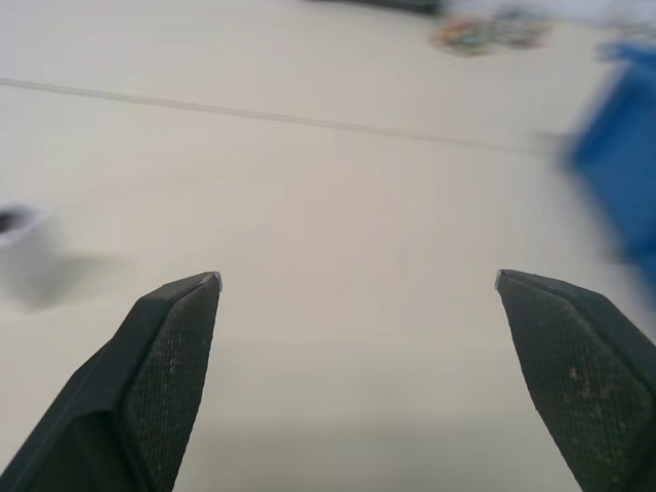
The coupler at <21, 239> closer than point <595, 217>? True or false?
true
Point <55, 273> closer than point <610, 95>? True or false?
true
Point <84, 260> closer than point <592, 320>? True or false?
false
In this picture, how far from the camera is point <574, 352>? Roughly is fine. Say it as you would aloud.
seven centimetres
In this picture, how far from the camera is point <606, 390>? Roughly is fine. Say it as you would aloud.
six centimetres
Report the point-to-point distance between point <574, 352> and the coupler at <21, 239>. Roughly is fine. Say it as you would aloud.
nineteen centimetres
